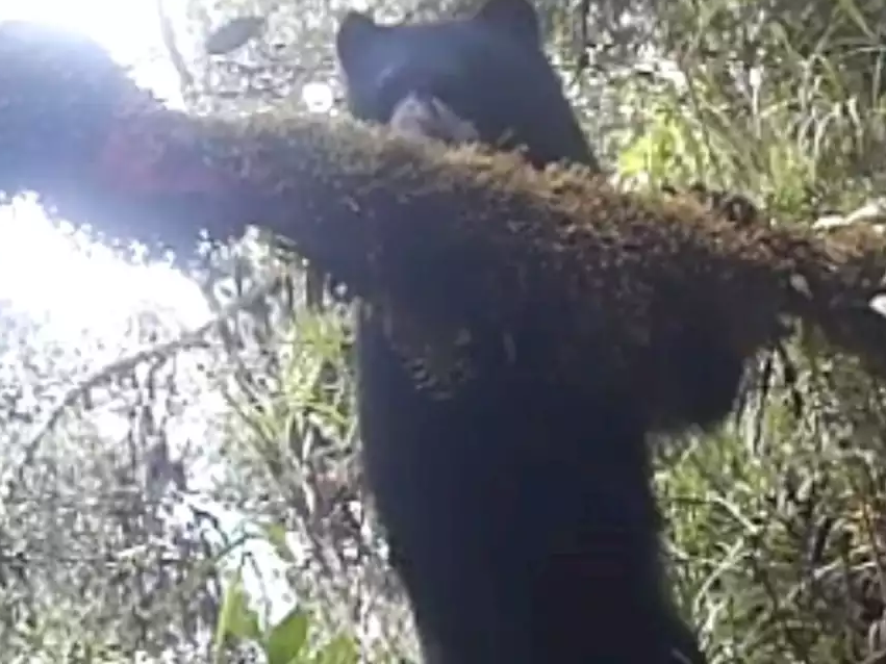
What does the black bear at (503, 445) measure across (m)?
0.401 m.
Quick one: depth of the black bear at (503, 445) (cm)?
420.3 cm.
